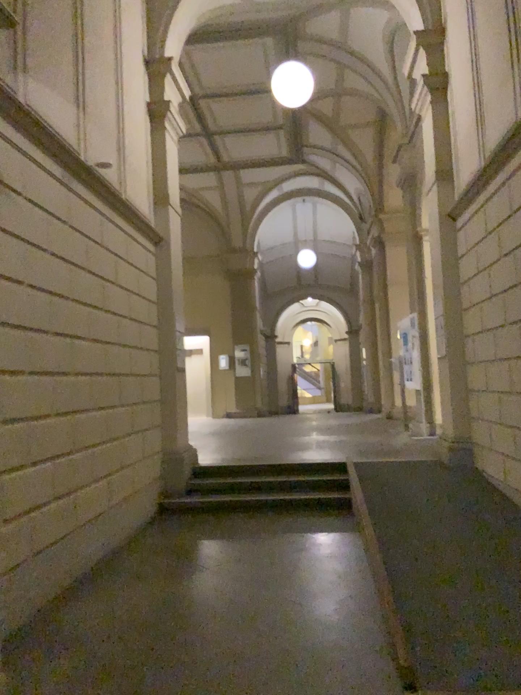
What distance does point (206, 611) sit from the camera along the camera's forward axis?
3.36m

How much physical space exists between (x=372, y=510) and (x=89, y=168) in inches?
143

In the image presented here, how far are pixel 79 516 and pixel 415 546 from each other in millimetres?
2371

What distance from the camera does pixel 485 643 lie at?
272cm

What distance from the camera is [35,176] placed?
3.74 m

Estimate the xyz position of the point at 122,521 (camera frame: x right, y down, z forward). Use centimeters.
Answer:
(-118, 156, 499)

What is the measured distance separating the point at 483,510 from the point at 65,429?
3.16 metres

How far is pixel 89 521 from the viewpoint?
437 cm

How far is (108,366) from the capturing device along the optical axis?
4.88m

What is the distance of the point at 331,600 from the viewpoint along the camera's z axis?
3.44 m

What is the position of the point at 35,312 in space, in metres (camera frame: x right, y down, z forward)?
(-1.42, -0.18, 3.67)

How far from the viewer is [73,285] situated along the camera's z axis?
4.25 meters

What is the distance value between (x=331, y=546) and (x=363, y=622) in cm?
132

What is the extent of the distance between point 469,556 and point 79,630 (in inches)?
94.0

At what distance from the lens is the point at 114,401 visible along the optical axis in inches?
197

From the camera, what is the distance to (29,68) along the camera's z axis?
3.91 metres

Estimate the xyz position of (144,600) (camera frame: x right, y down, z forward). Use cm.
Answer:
(-71, 159, 356)
